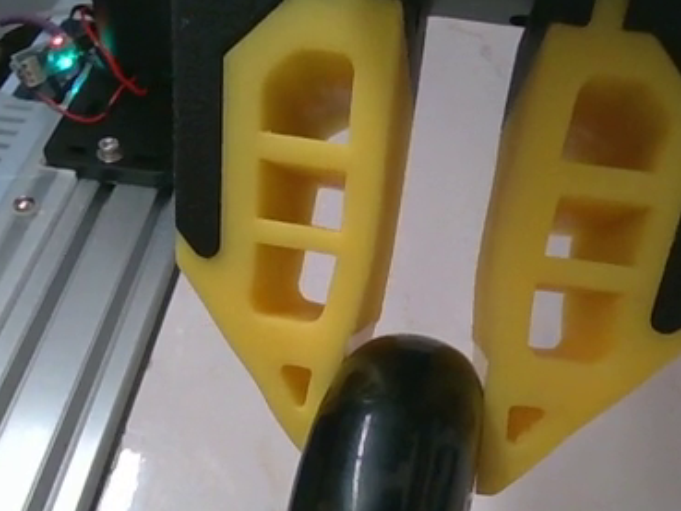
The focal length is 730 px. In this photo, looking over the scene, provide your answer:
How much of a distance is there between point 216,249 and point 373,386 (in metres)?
0.027

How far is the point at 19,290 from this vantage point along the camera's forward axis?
32.0 centimetres

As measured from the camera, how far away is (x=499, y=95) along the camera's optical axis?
44.4 centimetres

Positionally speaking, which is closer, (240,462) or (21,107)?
(240,462)

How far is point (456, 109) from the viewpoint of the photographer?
1.412ft

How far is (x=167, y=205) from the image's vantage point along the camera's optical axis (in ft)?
1.188

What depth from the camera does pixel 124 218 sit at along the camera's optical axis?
0.354 metres

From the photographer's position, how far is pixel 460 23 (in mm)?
498

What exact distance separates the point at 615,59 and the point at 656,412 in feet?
0.834

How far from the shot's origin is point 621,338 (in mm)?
89

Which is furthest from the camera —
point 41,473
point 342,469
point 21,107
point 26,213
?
point 21,107

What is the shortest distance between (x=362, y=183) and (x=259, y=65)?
1.8 cm

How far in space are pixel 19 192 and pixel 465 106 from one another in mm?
249

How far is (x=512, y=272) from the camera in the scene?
89 mm

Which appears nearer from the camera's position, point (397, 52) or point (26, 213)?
point (397, 52)

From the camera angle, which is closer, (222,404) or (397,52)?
(397,52)

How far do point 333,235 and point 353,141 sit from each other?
0.012 m

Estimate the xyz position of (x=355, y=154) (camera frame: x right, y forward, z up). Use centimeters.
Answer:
(0.2, 8.6, 1.2)

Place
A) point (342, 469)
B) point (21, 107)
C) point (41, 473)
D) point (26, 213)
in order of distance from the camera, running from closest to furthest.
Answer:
point (342, 469) → point (41, 473) → point (26, 213) → point (21, 107)

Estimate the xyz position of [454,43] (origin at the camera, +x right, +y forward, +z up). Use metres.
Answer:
(0.074, 0.481, 0.136)

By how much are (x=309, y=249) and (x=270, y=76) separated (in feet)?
0.070

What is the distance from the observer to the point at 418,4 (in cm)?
8.9

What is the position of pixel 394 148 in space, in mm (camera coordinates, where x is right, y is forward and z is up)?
(7, 89, 13)
